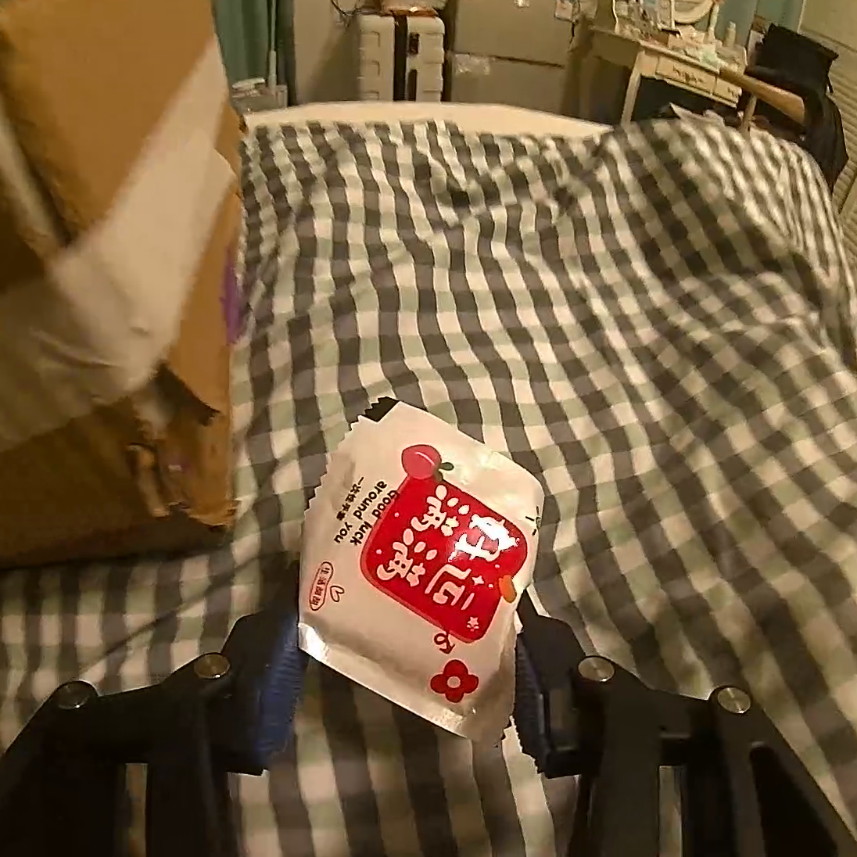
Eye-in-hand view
Which side of the brown cardboard box at (14, 318) would you tap to send it toward the middle of the picture, left or right?
left
To spot the brown cardboard box at (14, 318) near the beginning of an edge-to-edge sweep of the photo, should the sweep begin at the right or left edge?
left
